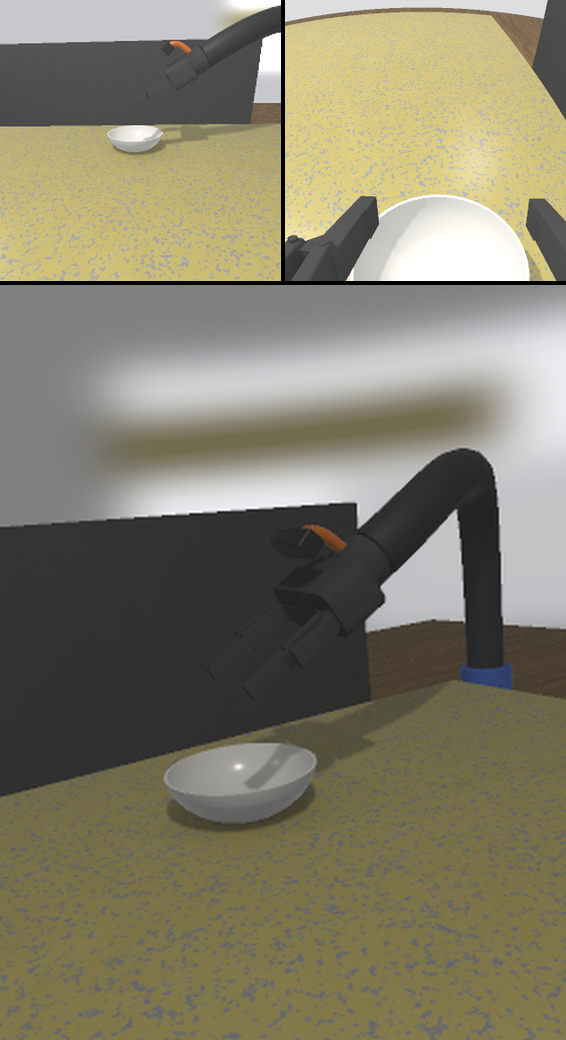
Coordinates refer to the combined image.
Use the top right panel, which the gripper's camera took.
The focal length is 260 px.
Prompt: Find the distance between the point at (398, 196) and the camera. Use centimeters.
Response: 31.8cm

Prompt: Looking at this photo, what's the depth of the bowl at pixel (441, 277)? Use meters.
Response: 0.233m

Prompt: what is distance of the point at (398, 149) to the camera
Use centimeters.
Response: 38.3cm

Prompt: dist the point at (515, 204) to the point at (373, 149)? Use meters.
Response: 0.219m

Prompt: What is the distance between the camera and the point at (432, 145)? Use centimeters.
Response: 38.8cm

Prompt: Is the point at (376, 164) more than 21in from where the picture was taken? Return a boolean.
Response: False

